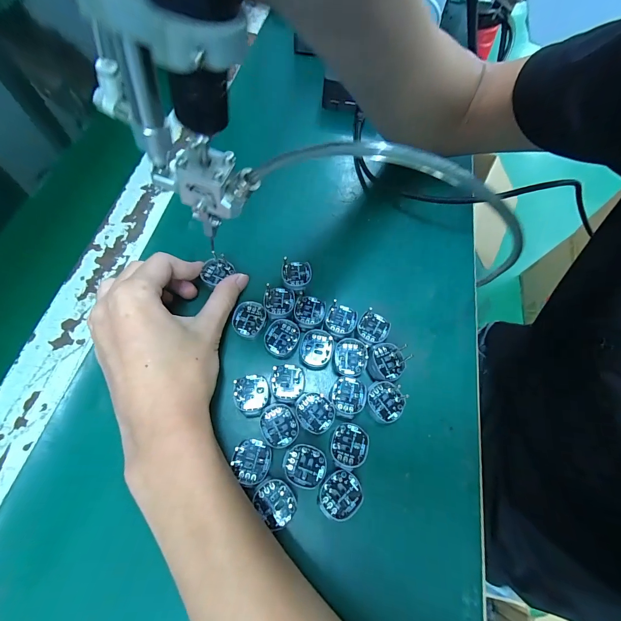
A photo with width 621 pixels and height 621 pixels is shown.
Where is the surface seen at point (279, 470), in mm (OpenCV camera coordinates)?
(-20, 103, 199)

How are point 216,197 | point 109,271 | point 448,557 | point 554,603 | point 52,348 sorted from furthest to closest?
point 554,603
point 109,271
point 52,348
point 448,557
point 216,197

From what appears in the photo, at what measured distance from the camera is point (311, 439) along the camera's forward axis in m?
0.208

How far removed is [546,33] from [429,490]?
55.2 cm

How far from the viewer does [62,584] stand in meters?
0.178

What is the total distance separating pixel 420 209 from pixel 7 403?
0.369 meters

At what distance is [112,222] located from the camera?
11.20 inches

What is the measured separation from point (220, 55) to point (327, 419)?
199 mm

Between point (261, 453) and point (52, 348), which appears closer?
point (261, 453)

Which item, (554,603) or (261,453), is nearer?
(261,453)

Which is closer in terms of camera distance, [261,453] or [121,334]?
[121,334]

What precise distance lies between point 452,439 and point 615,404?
99 millimetres

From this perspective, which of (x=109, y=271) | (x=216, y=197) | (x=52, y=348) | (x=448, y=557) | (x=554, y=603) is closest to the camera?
(x=216, y=197)

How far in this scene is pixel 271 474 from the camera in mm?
198

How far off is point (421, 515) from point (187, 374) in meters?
0.175

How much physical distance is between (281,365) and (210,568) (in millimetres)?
119

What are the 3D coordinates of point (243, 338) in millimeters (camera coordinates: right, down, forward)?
(-51, 21, 236)

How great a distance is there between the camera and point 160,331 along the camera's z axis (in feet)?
0.607

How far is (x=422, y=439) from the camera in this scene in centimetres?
21.9

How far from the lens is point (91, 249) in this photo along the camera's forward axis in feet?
0.885

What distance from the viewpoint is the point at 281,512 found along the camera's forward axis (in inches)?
7.50

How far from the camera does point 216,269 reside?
0.260m

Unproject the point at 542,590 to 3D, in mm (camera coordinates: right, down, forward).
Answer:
(244, 294, 325)
